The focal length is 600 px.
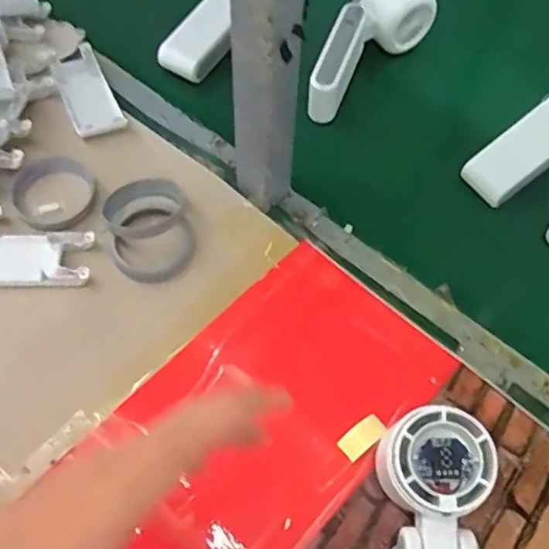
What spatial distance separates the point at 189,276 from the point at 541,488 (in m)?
0.267

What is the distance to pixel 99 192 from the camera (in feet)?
1.488

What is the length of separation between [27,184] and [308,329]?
23.8 centimetres

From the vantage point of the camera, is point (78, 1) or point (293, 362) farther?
point (78, 1)

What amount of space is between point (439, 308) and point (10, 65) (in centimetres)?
39.7

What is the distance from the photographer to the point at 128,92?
1.707ft

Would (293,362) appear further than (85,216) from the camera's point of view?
No

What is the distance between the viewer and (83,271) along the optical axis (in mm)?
408

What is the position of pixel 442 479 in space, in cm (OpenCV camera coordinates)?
(8.9, 10.9, 31.1)

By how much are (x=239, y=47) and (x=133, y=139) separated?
161mm

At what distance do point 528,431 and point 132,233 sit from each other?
295 mm

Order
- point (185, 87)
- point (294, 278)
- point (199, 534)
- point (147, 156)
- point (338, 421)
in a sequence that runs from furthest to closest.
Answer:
point (185, 87) → point (147, 156) → point (294, 278) → point (338, 421) → point (199, 534)

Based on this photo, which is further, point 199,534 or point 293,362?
point 293,362

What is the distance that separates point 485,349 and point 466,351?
0.58 inches

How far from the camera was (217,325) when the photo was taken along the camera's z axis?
0.403m

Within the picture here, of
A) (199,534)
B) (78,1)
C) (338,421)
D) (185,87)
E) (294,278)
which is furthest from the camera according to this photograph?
(78,1)

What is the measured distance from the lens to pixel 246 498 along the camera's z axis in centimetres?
34.8

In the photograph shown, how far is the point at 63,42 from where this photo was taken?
1.771ft

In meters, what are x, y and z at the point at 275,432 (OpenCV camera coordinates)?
(0.001, 0.098, 0.366)

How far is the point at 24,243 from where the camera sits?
1.384 feet

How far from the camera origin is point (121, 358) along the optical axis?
0.414 metres

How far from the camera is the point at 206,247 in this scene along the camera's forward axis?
1.415ft

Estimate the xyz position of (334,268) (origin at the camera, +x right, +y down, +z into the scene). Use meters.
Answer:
(0.042, -0.004, 0.422)
